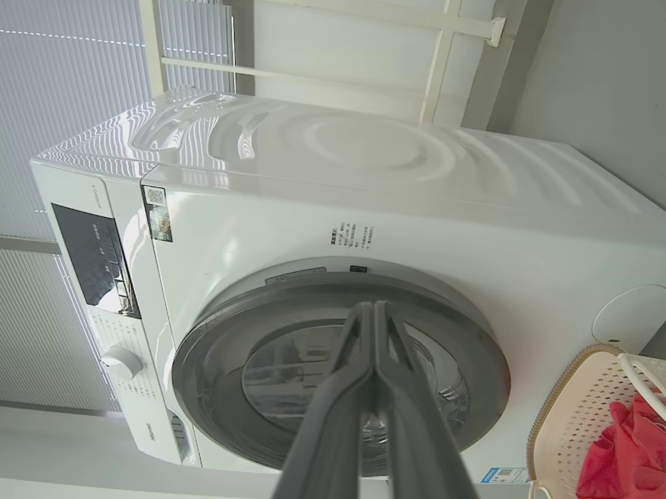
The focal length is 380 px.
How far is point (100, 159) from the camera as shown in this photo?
18.22 inches

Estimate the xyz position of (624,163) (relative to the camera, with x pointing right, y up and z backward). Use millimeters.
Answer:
(562, 169, -694)

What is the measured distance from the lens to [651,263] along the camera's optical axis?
40.4cm

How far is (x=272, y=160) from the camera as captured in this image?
522 mm

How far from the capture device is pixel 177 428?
2.059 ft

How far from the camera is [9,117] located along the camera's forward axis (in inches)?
52.05

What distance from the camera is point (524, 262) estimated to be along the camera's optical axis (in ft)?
1.368

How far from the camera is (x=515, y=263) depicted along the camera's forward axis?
418 millimetres

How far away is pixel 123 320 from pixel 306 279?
28.4cm

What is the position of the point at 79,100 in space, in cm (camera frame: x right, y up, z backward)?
(-81.5, 47.9, -129.4)

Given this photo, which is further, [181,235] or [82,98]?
[82,98]

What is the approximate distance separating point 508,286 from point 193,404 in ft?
1.436

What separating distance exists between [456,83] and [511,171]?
27.64 inches

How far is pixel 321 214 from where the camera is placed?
428 mm

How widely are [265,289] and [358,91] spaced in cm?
97.6

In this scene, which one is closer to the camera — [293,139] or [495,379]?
[495,379]

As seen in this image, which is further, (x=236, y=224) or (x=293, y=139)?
(x=293, y=139)

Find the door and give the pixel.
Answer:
(291, 371)
